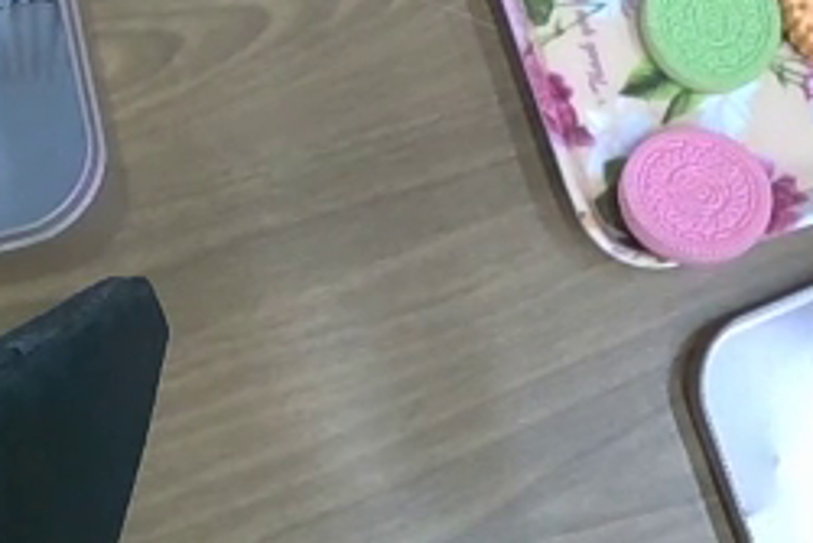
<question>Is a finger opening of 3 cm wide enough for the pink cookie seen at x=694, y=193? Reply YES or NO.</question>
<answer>NO.</answer>
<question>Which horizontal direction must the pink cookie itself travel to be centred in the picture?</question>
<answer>left</answer>
